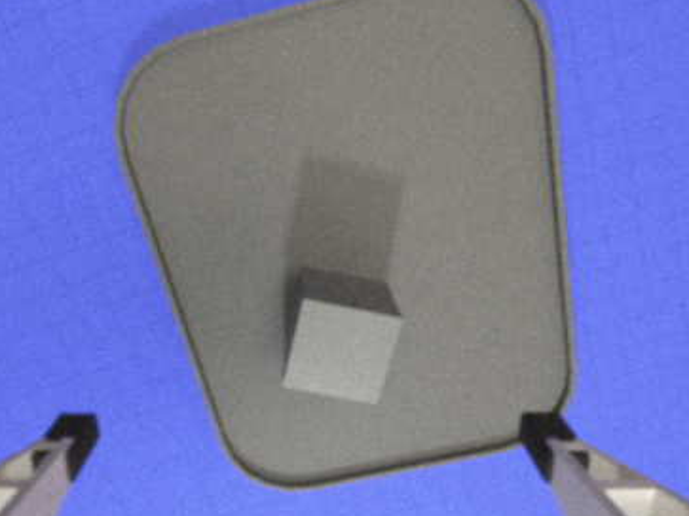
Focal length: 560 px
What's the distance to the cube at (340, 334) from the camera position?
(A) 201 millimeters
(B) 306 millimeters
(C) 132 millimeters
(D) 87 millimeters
(B) 306 millimeters
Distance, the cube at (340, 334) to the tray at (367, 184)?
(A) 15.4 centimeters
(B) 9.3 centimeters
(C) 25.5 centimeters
(B) 9.3 centimeters
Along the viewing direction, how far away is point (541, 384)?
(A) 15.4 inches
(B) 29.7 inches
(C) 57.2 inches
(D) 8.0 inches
(A) 15.4 inches
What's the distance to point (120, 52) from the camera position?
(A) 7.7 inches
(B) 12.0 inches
(B) 12.0 inches
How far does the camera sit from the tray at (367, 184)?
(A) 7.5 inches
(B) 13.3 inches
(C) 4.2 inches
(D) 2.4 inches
(B) 13.3 inches
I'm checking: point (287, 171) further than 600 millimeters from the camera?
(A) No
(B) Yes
(A) No
